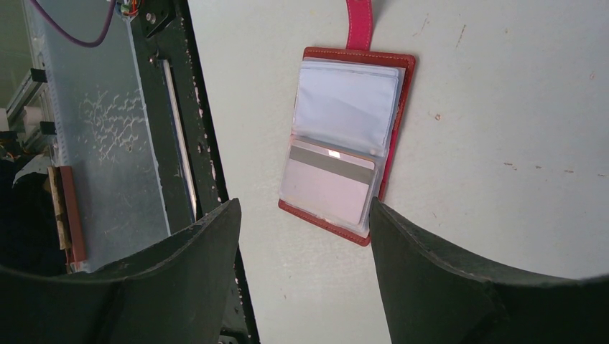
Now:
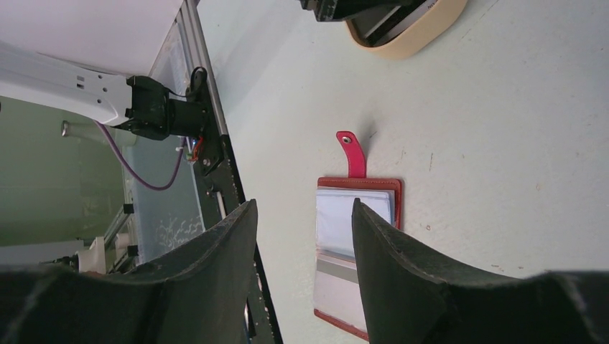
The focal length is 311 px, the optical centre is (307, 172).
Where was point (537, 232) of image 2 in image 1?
[572, 129]
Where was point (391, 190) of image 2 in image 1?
[401, 68]
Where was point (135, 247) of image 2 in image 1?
[51, 124]
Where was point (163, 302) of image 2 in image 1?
on the gripper
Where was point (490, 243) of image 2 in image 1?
[509, 138]
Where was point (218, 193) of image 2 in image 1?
[165, 61]
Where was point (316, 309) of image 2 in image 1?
[281, 201]
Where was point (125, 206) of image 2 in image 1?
[33, 72]
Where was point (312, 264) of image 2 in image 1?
[283, 152]
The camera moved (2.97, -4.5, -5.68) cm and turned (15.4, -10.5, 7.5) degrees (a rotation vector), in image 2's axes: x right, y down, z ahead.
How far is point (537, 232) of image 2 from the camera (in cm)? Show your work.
Same point in image 1: (572, 129)
Lens distortion: small
With the camera's turn undone = (572, 129) rotated by (-15.4, 10.5, -7.5) degrees = (679, 168)
Parallax in x = 679 - 537 = 142 px
Pixels from centre = 679 - 307 = 372 px
Depth = (focal length * move right - pixels from centre * move ahead) / parallax = (311 * 2.97 - 372 * (-5.68)) / 142 = (923.67 - (-2112.96)) / 142 = 3036.63 / 142 = 21.4 cm
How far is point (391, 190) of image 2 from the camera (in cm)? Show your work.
Same point in image 1: (401, 68)
Lens distortion: small
With the camera's turn undone = (401, 68) rotated by (-15.4, 10.5, -7.5) degrees = (450, 136)
Parallax in x = 450 - 391 = 59 px
Pixels from centre = 450 - 307 = 143 px
Depth = (focal length * move right - pixels from centre * move ahead) / parallax = (311 * 2.97 - 143 * (-5.68)) / 59 = (923.67 - (-812.24)) / 59 = 1735.91 / 59 = 29.4 cm
